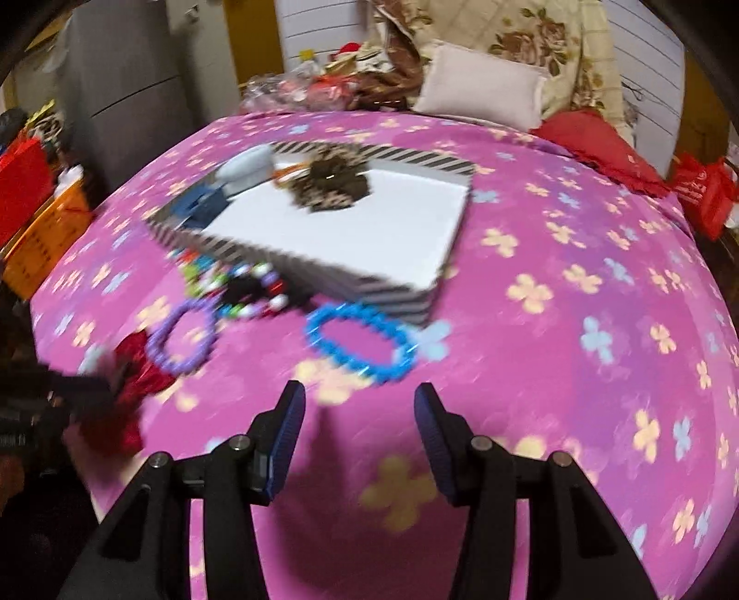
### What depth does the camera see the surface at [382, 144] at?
Around 0.393 m

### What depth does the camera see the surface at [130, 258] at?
Around 0.280 m

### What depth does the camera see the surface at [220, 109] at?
Around 1.224 m

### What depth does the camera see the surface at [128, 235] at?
Around 0.326 m

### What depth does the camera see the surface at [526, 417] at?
Around 0.137 m

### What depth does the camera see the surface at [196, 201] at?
Around 0.292 m

